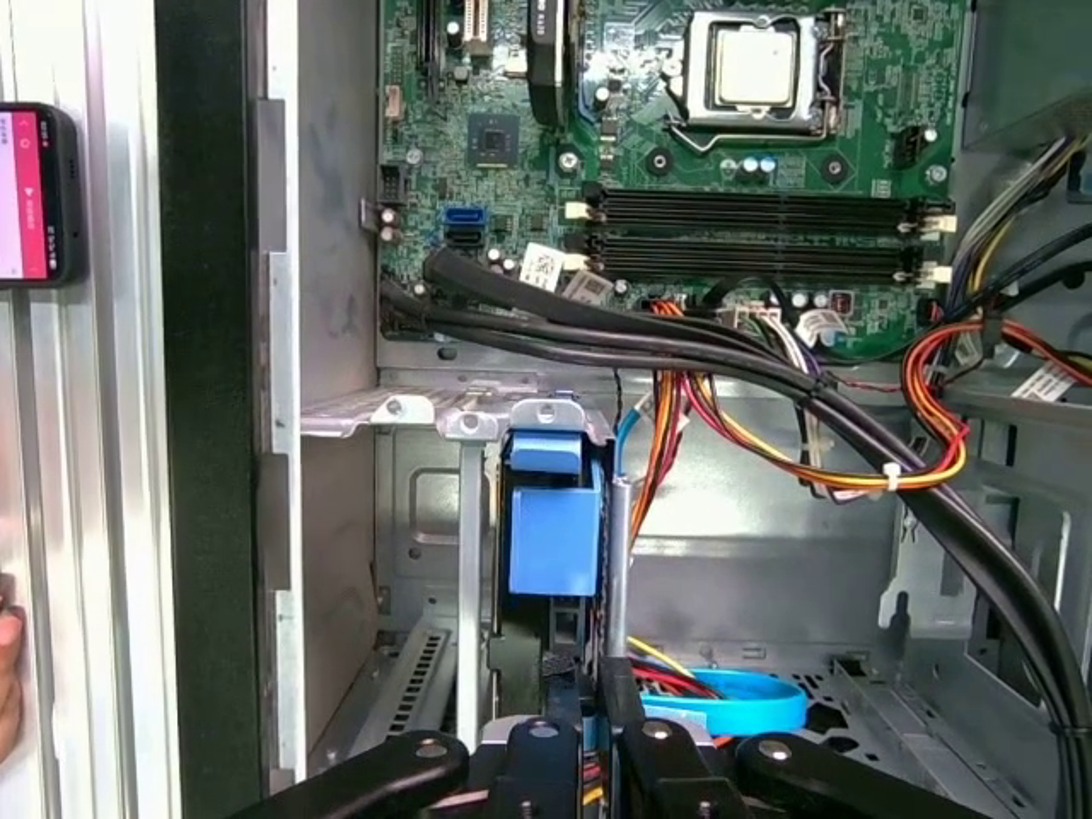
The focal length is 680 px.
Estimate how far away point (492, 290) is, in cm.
23.0
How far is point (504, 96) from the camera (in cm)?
28.7
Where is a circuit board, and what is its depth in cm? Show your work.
Location: (900, 60)
Edge pixels: (383, 143), (952, 143)
Size in the image = 952 - 383 = 569 px
Actual size ≈ 24.5 cm
Distance = focal length × actual size / size in the image = 680 × 24.5 / 569 = 29.3 cm
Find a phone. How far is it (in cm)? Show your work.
Location: (43, 238)
Edge pixels: (43, 104), (43, 285)
Size in the image = 285 - 104 = 181 px
Actual size ≈ 7.9 cm
Distance = focal length × actual size / size in the image = 680 × 7.9 / 181 = 29.7 cm
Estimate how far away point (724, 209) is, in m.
0.288
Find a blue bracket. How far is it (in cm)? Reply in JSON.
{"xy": [555, 521], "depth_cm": 16.3}
